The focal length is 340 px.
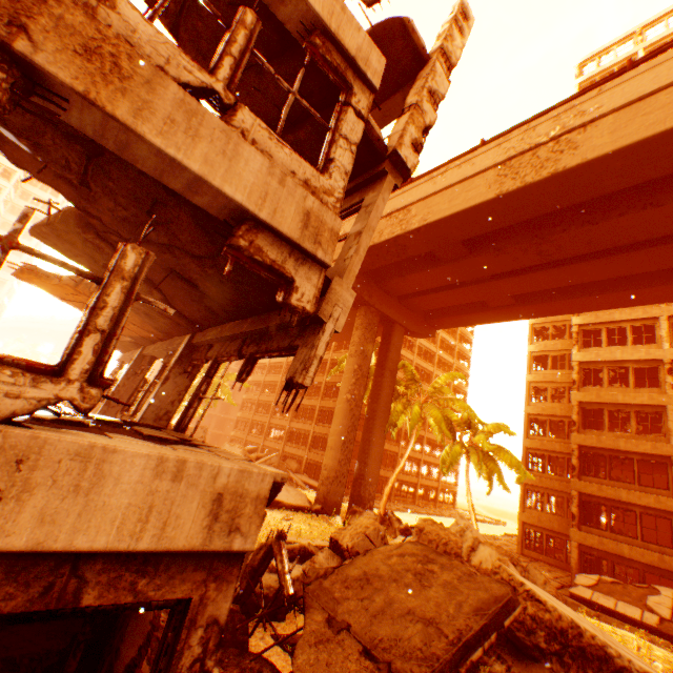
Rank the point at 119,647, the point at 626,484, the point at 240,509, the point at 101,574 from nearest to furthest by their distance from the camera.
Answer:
1. the point at 101,574
2. the point at 240,509
3. the point at 119,647
4. the point at 626,484

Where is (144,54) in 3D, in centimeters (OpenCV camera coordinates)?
(-165, -243, 289)

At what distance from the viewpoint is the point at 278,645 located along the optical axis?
600 centimetres

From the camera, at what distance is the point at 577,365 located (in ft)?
81.5

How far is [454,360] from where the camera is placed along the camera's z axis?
52.5 meters

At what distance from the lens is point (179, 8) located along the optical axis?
4.68m

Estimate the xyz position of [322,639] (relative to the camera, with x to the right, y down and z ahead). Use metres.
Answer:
(-0.20, 4.19, 4.65)

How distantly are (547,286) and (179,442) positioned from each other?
20783 mm

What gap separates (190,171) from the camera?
2.99 metres

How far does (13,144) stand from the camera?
4082mm

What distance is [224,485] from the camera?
9.60ft

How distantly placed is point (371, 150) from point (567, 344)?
106ft

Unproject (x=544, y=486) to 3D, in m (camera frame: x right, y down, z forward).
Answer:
(17.10, 12.34, 27.70)

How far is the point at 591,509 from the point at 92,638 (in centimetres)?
3089

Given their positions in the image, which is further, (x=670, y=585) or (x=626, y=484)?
(x=670, y=585)

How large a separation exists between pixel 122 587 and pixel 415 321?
83.5 feet

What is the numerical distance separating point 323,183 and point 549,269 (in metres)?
17.8

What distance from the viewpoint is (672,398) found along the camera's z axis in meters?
20.5

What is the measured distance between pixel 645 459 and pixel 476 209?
19.0 m

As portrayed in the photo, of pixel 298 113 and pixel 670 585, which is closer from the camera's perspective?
pixel 298 113

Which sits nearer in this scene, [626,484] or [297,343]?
[297,343]

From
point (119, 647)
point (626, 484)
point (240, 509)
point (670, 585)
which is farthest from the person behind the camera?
point (670, 585)

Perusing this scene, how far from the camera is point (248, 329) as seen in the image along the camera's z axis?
5.82 meters
